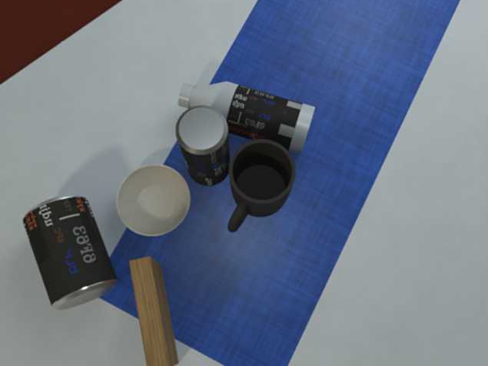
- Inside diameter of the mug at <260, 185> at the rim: 6.4 cm
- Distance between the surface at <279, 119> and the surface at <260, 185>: 8.5 cm
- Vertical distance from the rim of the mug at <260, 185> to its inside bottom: 7.9 cm
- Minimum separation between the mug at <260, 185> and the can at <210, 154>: 0.7 cm
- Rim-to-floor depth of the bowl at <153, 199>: 2.1 cm
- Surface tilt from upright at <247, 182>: 90 degrees
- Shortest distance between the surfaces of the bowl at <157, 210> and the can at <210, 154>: 0.9 cm
